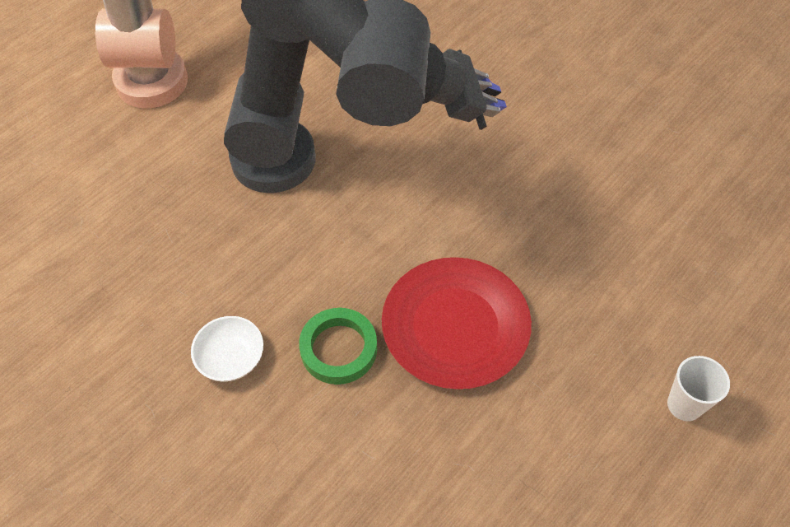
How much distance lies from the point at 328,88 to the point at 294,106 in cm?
21.7

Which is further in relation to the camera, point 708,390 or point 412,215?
point 412,215

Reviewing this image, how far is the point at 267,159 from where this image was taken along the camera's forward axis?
1277mm

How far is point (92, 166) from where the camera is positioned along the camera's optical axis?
136.8cm

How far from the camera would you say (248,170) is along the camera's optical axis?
4.318 feet

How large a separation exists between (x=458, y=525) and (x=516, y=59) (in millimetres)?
842

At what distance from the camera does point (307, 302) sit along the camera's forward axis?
4.016ft

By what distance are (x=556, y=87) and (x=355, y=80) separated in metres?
0.594

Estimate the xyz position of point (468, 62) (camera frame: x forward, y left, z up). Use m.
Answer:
(1.135, -0.101, 0.275)

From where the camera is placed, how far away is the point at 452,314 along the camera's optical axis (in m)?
1.207

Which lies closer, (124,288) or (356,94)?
(356,94)

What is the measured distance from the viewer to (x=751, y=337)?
118.6cm

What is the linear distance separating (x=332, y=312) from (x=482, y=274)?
0.760 feet

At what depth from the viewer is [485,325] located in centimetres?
119.6

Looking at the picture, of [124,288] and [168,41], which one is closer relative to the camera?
[124,288]

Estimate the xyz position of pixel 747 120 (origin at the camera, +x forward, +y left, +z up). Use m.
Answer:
(1.408, -0.601, 0.243)

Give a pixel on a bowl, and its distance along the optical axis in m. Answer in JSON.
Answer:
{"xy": [227, 348], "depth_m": 1.180}

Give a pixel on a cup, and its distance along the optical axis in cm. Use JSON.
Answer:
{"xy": [698, 384], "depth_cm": 111.8}

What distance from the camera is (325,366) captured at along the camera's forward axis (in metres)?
1.142
